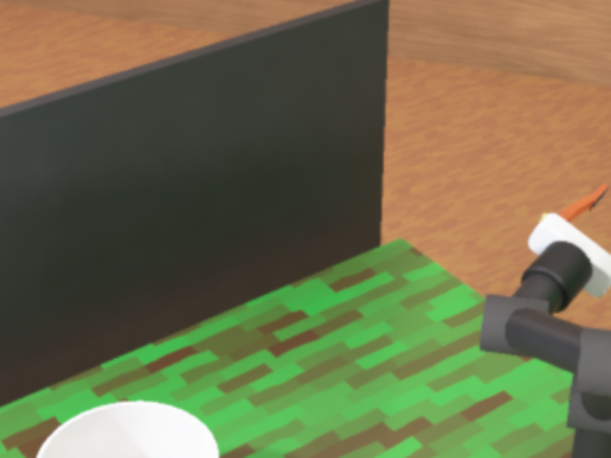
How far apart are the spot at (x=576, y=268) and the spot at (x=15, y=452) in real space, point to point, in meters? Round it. about 0.7 m
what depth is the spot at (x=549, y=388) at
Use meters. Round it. about 1.8 m
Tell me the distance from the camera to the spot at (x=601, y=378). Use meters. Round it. about 1.3 m
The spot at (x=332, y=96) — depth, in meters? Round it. about 1.9 m
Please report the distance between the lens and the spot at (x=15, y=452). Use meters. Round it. about 1.7 m
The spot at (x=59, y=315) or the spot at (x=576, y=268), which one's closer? the spot at (x=576, y=268)
